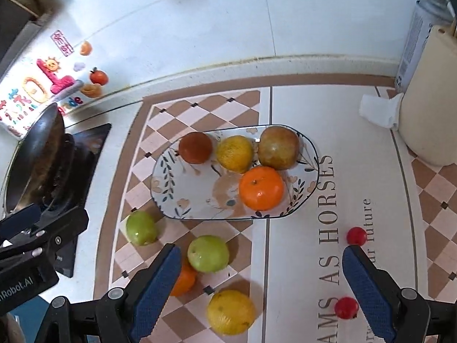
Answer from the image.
**Question:** If a robot asked for the rightmost of the bright orange at (261,187) and the crumpled tissue picked the bright orange at (261,187), did it make a mistake?
**Answer:** yes

**Question:** Moving rightward in the image from the yellow fruit at (230,311), is the gripper heading toward or away from the crumpled tissue?
**Answer:** toward

**Question:** If a banner gradually covered the image from the bottom up, which of the bright orange at (261,187) or the crumpled tissue would be hidden first?
**Answer:** the bright orange

**Question:** Sorting objects by depth in ascending order, with depth measured from the camera, which comes last, the crumpled tissue or the yellow fruit at (230,311)?
**Answer:** the crumpled tissue

